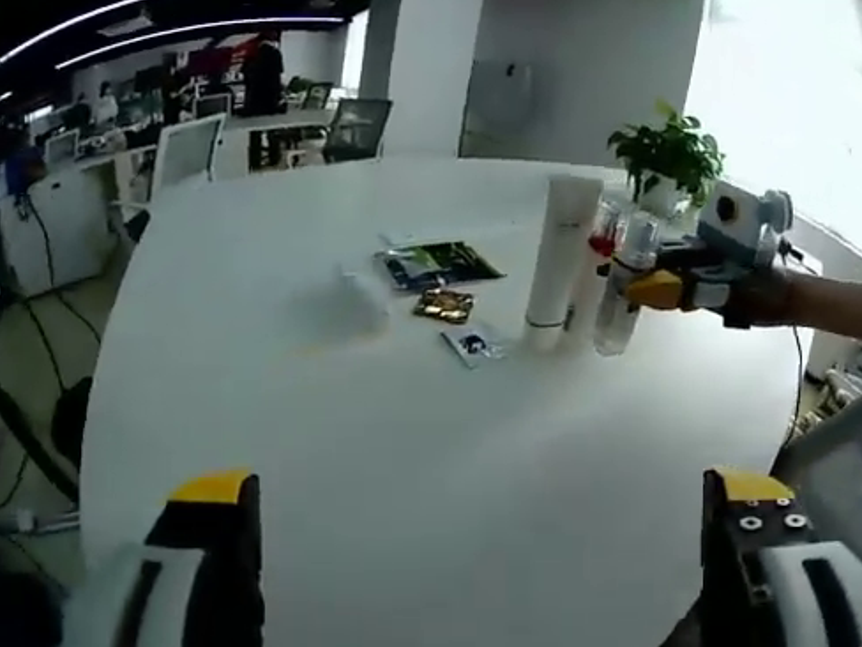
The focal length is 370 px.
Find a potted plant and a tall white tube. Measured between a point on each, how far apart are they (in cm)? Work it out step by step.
Potted plant: at (675, 161), depth: about 92.3 cm
Tall white tube: at (573, 197), depth: about 31.3 cm
Difference in the image plane: about 58.0 cm
Depth difference = 92.3 - 31.3 = 61.0 cm
Distance = sqrt(difference in the image plane^2 + depth difference^2) = sqrt(58.0^2 + 61.0^2) = 84.2 cm
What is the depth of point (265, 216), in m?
0.60
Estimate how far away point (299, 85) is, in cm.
353.8
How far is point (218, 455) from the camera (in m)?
0.22
